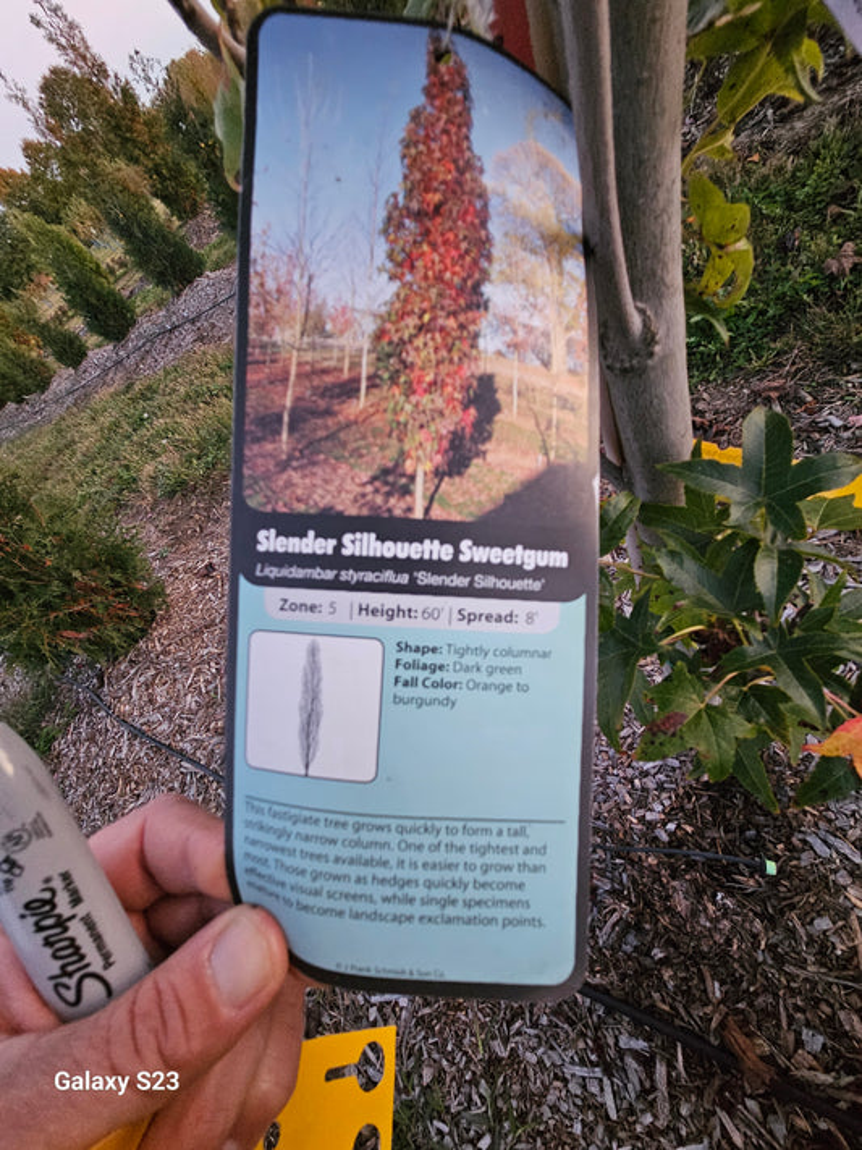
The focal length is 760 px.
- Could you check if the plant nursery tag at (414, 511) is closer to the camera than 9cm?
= No.
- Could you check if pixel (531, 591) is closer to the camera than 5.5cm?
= No.
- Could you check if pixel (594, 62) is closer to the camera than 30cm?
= Yes.
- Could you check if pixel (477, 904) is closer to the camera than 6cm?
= No.
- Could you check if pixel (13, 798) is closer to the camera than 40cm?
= Yes.
